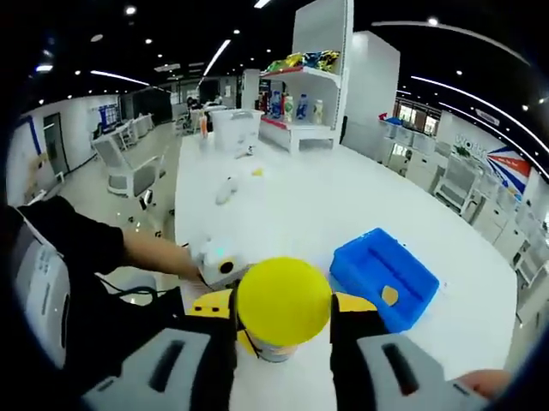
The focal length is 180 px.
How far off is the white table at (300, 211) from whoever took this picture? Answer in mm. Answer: The distance from the camera to the white table at (300, 211) is 585 mm.
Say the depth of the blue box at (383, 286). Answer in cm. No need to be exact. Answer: From where the picture was taken, the blue box at (383, 286) is about 35 cm away.
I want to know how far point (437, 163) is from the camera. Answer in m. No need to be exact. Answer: In this image, the depth of point (437, 163) is roughly 1.60 m.
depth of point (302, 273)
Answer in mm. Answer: The camera is separated from point (302, 273) by 103 mm.
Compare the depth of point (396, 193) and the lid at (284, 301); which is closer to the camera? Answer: In the comparison between point (396, 193) and the lid at (284, 301), the closer to the camera is the lid at (284, 301).
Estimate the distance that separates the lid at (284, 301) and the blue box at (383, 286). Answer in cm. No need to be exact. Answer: The lid at (284, 301) and the blue box at (383, 286) are 37 cm apart.
